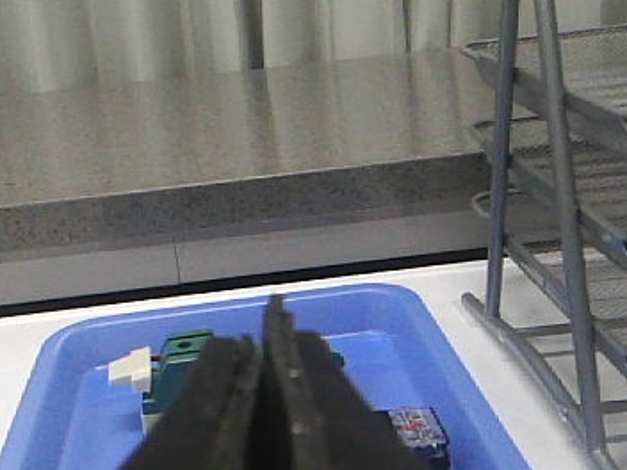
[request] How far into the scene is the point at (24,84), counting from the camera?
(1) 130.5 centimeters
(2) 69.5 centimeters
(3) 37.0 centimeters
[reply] 1
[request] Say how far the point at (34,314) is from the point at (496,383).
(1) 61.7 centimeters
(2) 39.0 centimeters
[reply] 2
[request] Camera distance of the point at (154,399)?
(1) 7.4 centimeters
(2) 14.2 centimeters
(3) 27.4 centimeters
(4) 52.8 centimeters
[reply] 4
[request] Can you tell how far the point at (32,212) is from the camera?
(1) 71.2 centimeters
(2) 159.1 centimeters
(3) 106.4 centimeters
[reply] 1
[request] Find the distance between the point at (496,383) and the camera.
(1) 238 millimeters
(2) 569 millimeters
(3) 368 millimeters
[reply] 2
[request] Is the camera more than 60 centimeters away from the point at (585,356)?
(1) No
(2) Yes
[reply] 1
